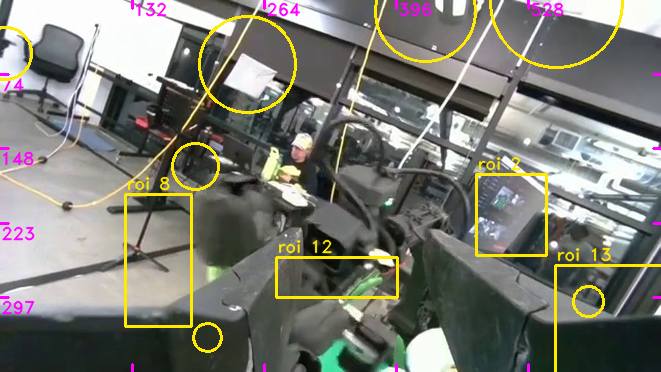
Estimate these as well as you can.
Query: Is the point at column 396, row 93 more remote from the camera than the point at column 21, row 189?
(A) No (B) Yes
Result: (B)
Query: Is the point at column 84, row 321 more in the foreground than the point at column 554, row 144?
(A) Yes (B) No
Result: (A)
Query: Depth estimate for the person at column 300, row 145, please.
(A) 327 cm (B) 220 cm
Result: (A)
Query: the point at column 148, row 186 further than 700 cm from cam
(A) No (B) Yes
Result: (A)
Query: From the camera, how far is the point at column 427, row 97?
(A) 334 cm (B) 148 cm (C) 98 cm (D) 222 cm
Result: (A)
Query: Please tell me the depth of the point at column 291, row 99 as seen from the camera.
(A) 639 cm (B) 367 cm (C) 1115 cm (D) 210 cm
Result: (B)
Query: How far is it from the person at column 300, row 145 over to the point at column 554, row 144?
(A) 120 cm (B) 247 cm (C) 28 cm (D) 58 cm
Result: (B)
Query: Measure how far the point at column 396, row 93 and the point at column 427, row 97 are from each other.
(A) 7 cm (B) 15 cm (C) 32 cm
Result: (C)
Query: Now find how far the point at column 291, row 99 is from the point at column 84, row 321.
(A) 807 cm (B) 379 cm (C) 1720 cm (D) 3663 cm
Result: (B)
